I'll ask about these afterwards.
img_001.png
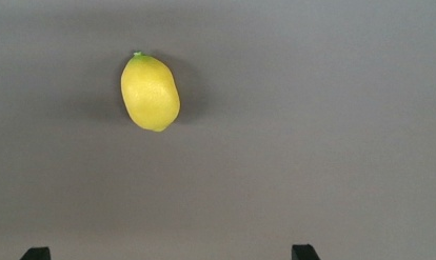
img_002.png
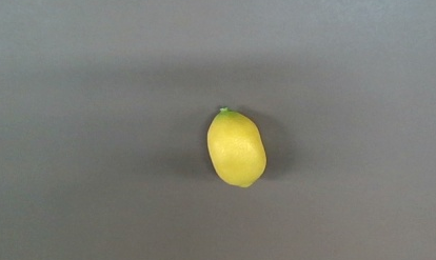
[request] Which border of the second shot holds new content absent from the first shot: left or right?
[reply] left
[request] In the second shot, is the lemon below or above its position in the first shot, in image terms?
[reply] below
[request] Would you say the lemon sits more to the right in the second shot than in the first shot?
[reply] yes
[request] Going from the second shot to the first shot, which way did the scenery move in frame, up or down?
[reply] up
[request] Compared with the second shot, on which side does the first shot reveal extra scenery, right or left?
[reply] right
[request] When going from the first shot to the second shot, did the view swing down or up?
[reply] up
